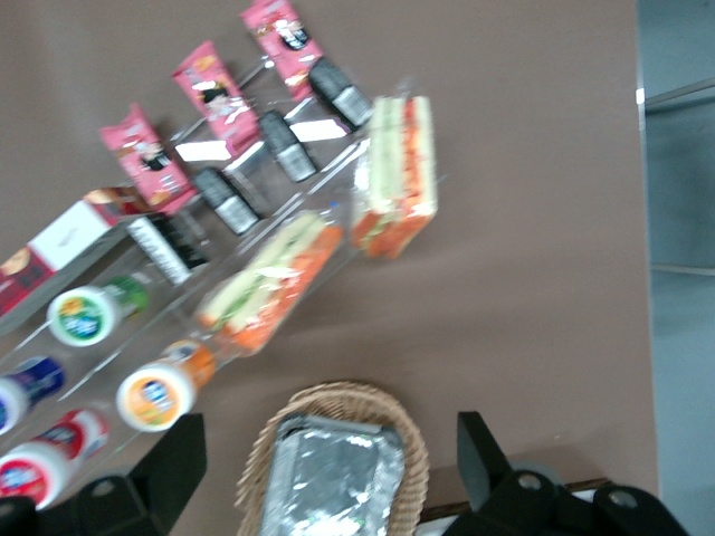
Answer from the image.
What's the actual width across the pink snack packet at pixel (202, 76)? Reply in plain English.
My estimate is 49 mm.
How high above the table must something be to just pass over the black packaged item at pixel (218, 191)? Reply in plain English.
It reaches 143 mm.
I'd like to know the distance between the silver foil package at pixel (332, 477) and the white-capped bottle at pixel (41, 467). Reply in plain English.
Approximately 302 mm.
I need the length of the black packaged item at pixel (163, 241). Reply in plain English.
Around 71 mm long.
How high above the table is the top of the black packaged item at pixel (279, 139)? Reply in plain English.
Its top is 145 mm up.
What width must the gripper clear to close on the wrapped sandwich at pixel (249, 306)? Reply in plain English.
Roughly 49 mm.
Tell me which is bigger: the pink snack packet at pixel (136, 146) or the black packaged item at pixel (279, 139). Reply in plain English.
That's the pink snack packet.
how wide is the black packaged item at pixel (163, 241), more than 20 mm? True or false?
true
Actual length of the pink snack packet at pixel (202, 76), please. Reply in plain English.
116 mm.
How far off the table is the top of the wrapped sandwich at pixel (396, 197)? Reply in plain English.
It reaches 255 mm.
